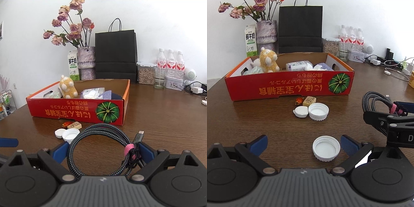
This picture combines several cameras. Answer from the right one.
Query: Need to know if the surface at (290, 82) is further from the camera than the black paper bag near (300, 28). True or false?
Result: False
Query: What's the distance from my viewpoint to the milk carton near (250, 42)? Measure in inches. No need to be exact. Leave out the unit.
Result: 24
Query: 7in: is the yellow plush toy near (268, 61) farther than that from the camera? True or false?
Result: True
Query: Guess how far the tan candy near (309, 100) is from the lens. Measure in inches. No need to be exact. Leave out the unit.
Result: 11
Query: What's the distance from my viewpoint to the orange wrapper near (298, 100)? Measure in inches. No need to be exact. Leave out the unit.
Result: 10
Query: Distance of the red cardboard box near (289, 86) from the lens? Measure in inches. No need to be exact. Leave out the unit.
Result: 11
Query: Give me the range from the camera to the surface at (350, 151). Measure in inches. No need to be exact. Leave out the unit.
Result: 4
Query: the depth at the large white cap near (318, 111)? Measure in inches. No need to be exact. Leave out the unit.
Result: 9
